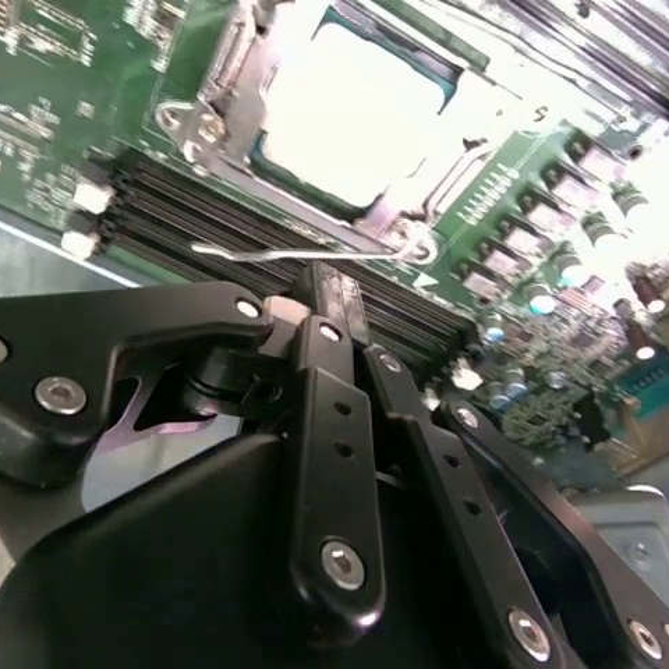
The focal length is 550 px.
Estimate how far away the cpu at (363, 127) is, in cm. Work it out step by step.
Actual size ≈ 4.8 cm
Edges: (279, 76), (420, 161)
Size in pixels = √((420 − 279)² + (161 − 76)²) = 165 px
Depth = focal length × actual size ÷ size in pixels = 550 × 4.8 ÷ 165 = 16.0 cm
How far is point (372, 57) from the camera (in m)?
0.147
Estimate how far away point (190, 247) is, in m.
0.202
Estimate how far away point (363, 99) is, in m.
0.154
